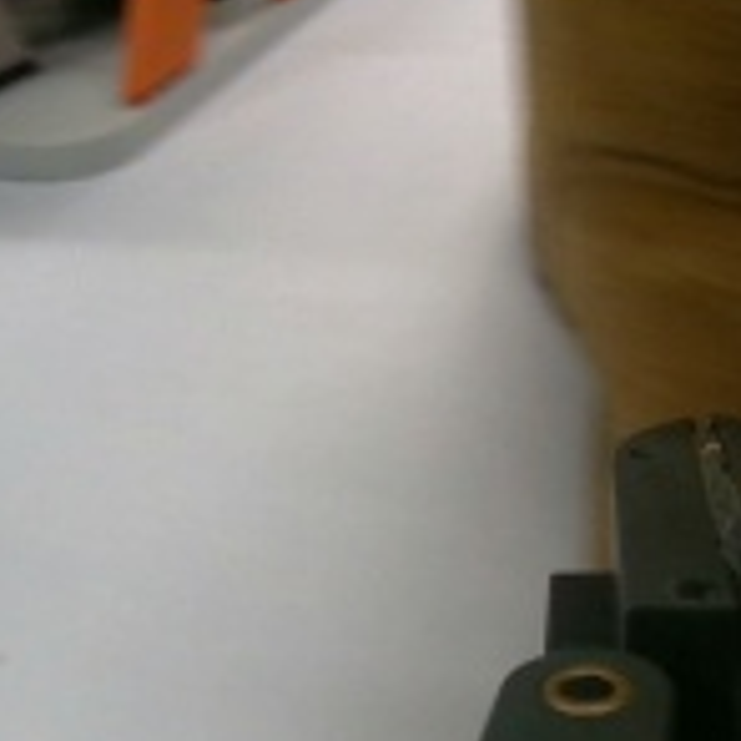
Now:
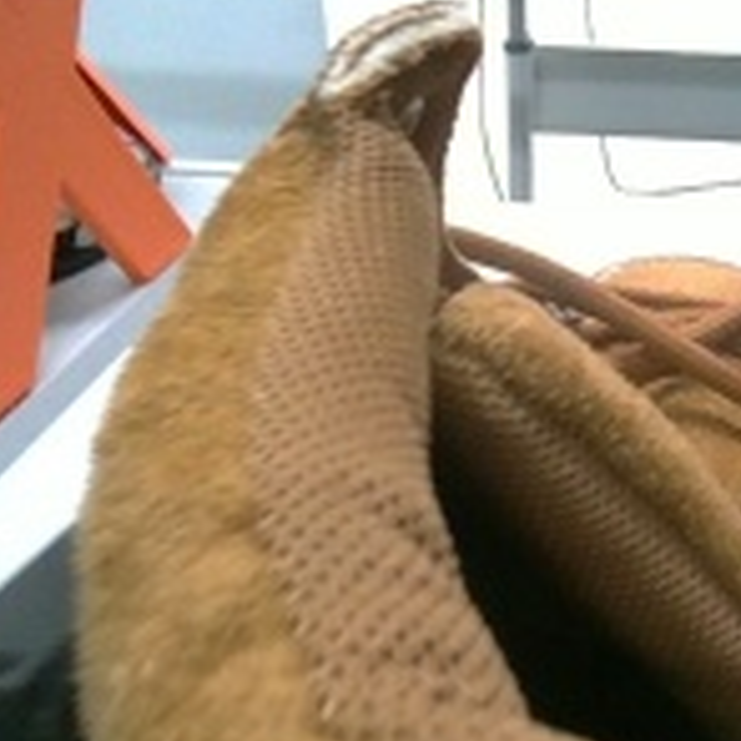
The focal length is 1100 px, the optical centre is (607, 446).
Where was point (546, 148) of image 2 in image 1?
out of view
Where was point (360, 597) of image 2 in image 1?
out of view
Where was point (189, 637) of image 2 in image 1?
out of view
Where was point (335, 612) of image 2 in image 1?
out of view
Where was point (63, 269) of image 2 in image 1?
out of view
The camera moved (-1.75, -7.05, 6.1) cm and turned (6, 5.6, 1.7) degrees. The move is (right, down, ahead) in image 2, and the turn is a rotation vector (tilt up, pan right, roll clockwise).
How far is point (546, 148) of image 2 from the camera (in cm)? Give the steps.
Match in image 1: out of view, so can't triangulate
Depth by eye ≈ 207.0 cm
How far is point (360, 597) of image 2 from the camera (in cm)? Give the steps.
Match in image 1: out of view, so can't triangulate
Depth by eye ≈ 6.2 cm
